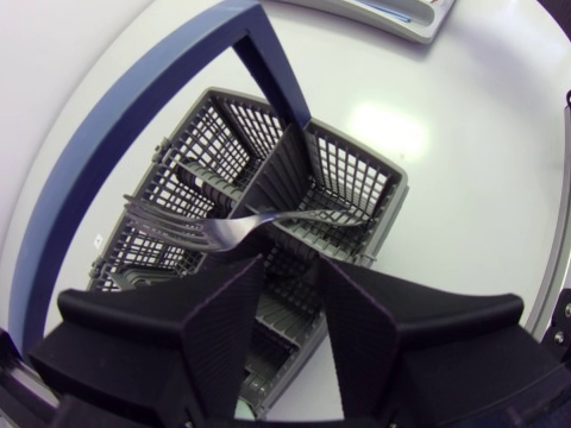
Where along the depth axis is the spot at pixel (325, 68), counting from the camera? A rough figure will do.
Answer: The range from the camera to the spot at pixel (325, 68) is 12 in.
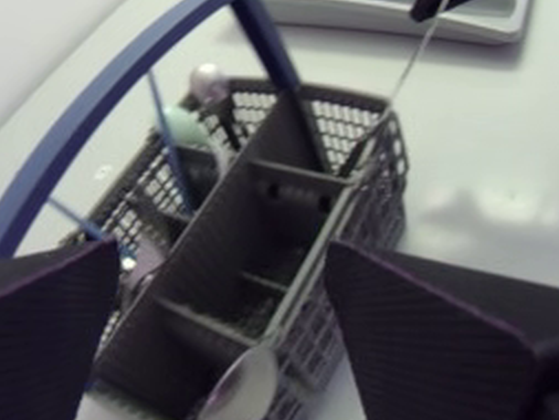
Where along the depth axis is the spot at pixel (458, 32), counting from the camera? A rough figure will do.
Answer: The range from the camera to the spot at pixel (458, 32) is 18 in.
